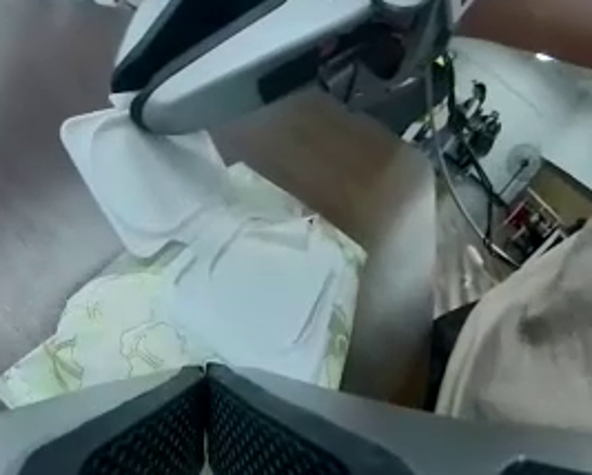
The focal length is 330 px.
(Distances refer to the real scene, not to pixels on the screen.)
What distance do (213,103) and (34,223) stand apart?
0.412 ft

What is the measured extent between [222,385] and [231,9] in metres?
0.169

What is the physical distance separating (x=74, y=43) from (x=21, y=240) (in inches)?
14.16

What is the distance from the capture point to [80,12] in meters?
0.434

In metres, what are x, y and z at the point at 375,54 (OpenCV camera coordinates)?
(0.040, -0.081, 0.144)

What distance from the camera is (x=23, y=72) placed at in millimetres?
230

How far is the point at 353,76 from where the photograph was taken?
0.158 m

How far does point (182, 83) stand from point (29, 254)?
0.120 metres

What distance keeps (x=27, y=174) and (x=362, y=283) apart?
284 mm

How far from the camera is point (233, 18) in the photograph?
0.499 ft

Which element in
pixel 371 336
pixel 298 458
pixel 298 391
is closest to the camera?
pixel 298 458

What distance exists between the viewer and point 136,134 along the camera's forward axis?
0.122 meters

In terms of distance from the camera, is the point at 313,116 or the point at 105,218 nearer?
the point at 105,218

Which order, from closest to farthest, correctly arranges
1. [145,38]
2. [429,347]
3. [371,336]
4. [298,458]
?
[298,458], [145,38], [371,336], [429,347]

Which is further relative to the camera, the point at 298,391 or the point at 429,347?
the point at 429,347

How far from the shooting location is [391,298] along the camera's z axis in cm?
32.3

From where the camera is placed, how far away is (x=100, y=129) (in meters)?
0.112

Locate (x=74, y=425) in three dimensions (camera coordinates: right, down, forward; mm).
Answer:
(-47, 45, 61)

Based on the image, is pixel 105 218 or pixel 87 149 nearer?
pixel 87 149

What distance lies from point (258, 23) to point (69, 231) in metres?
0.149

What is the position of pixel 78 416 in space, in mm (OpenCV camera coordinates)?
(-49, 45, 65)

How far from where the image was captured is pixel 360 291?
11.85 inches

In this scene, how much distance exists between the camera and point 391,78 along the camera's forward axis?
15.7 centimetres
